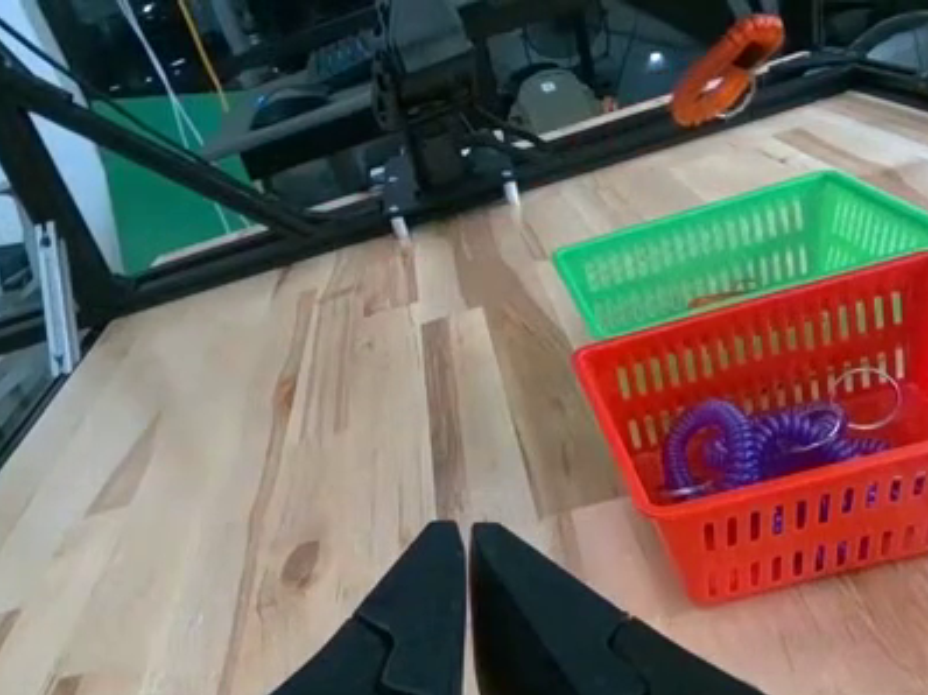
Query: Measured horizontally, which side edge of the photo is a shorter distance from the green basket located at <749, 246>: left or right?
A. right
B. left
Result: A. right
Query: Is a rightward sweep from the image centre the one that risks meeting the green basket located at <749, 246>?
A. yes
B. no
Result: A. yes
